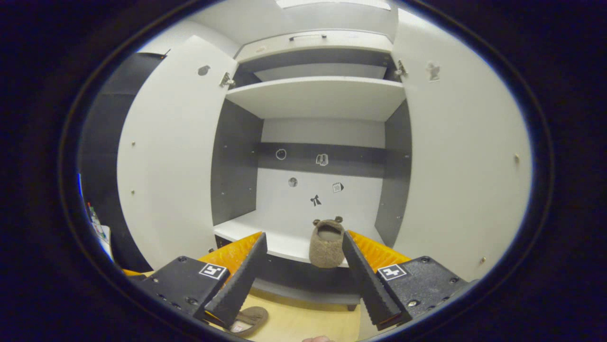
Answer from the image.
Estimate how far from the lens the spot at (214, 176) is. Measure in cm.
37.5

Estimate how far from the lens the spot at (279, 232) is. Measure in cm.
42.8

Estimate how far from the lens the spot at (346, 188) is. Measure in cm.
53.0

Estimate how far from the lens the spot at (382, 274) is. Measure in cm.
6.1

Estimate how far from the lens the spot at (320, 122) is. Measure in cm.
54.7

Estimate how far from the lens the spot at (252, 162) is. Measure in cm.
57.0

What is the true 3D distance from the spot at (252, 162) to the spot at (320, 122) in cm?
31.8

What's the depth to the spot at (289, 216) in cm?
59.0

